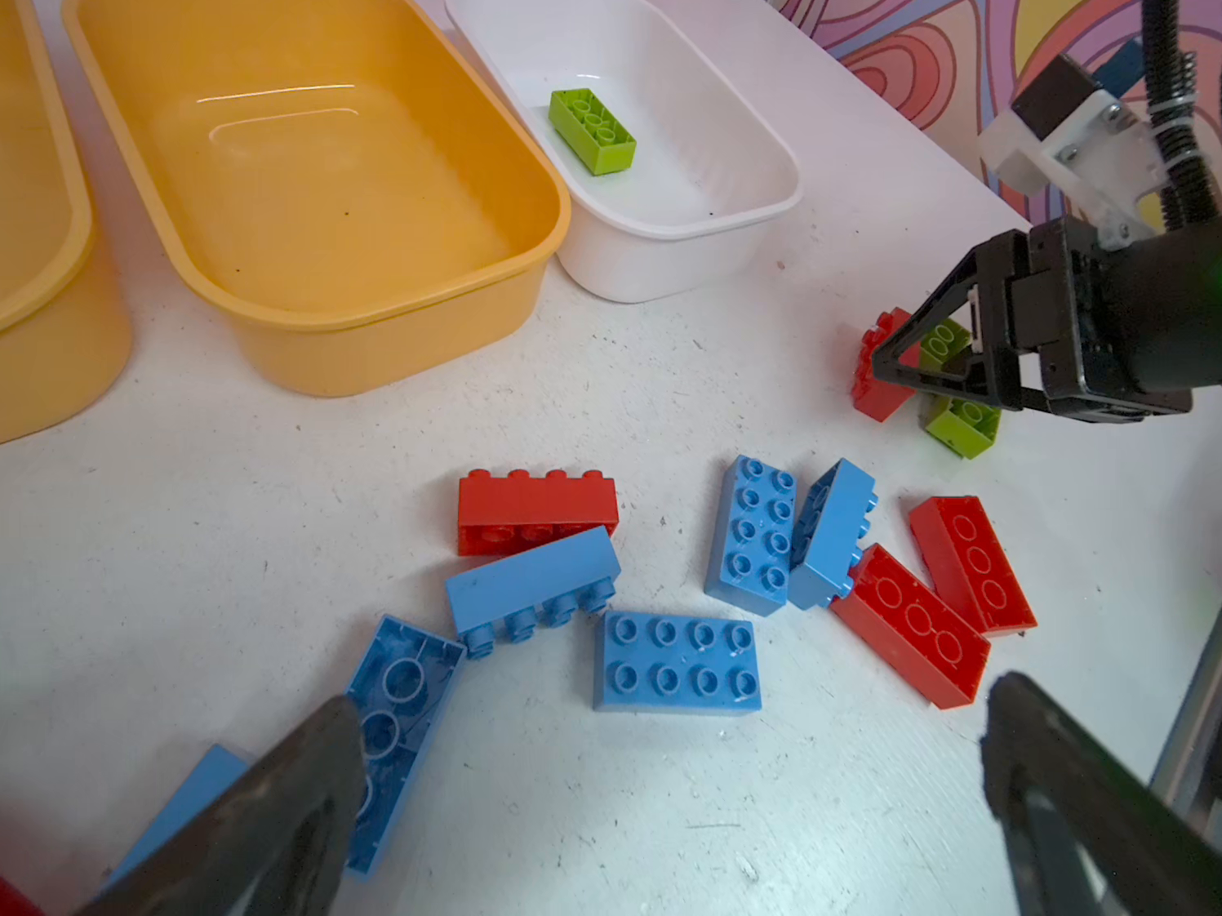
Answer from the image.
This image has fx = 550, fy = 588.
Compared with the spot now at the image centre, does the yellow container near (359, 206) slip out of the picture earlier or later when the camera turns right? earlier
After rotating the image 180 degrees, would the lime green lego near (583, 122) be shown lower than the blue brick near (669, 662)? yes
